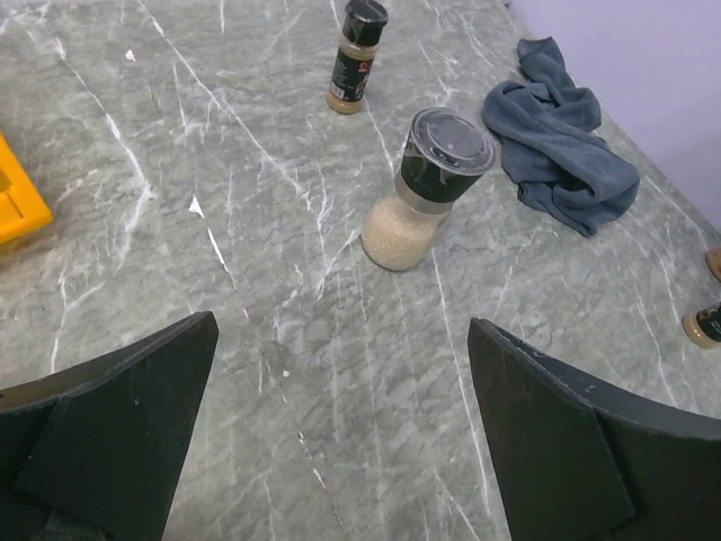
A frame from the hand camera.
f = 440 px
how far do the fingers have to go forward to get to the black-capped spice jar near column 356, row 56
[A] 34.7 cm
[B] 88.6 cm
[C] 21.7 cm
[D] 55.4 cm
[A]

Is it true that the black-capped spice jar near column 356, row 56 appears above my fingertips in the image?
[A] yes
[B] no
[A]

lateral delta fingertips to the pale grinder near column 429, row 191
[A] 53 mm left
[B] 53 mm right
[B]

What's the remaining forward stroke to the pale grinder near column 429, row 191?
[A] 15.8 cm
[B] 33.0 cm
[A]

